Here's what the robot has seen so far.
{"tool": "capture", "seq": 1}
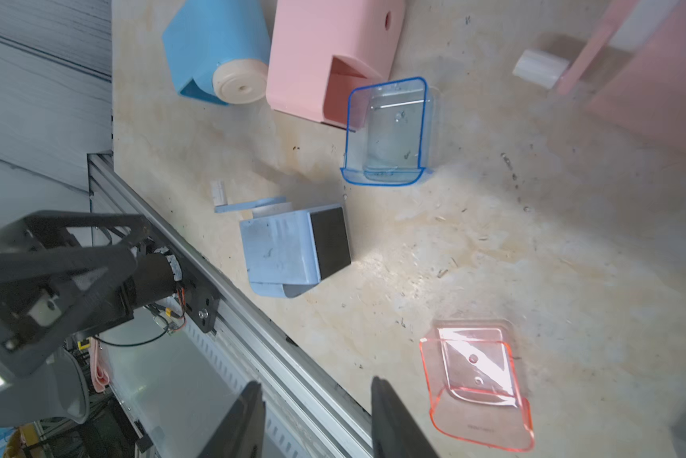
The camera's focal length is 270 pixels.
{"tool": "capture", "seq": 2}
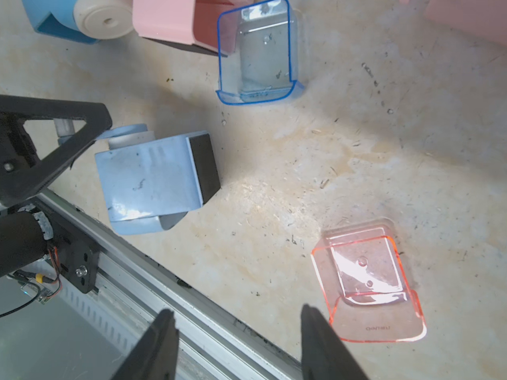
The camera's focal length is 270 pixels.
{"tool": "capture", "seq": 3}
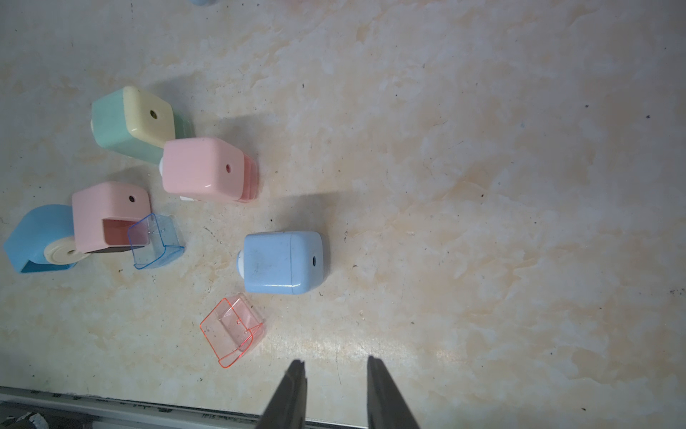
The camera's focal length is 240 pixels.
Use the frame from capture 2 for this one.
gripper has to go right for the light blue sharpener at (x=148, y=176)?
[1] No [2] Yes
1
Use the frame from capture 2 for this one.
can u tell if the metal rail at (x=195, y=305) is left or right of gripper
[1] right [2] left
2
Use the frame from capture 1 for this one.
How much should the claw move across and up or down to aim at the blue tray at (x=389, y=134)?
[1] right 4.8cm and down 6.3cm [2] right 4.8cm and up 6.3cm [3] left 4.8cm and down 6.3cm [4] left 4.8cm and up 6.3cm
2
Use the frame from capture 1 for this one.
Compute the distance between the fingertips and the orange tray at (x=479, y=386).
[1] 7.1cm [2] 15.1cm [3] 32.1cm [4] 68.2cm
2
